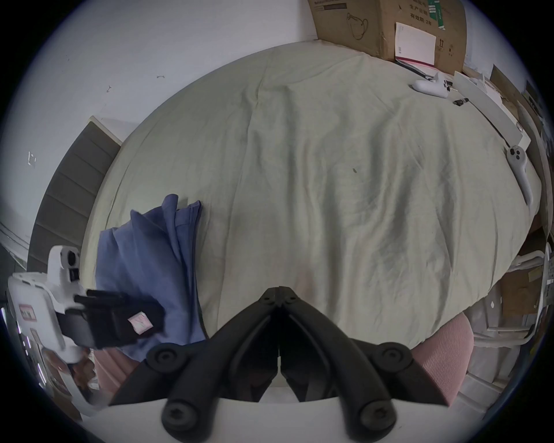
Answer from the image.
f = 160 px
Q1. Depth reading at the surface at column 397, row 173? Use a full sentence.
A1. The picture puts the surface at column 397, row 173 at a depth of 0.137 m.

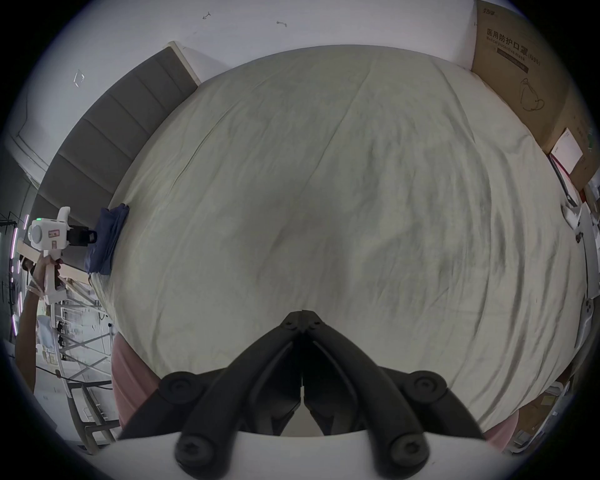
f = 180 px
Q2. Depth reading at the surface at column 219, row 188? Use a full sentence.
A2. The picture puts the surface at column 219, row 188 at a depth of 0.228 m.

